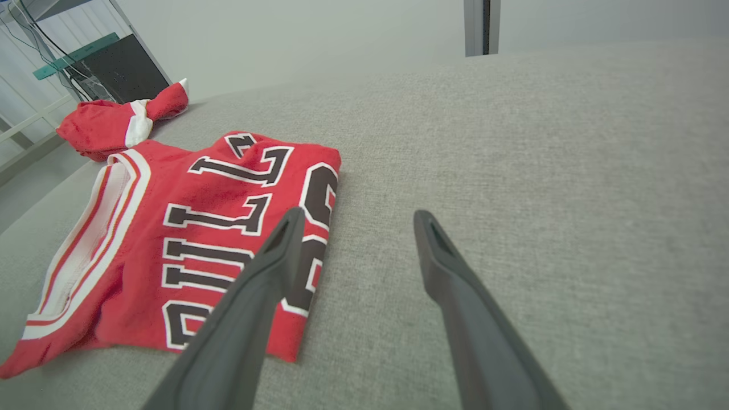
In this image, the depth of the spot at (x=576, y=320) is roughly 106mm.
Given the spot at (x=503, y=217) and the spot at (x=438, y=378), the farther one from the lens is the spot at (x=503, y=217).
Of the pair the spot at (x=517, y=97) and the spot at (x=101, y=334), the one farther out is the spot at (x=517, y=97).
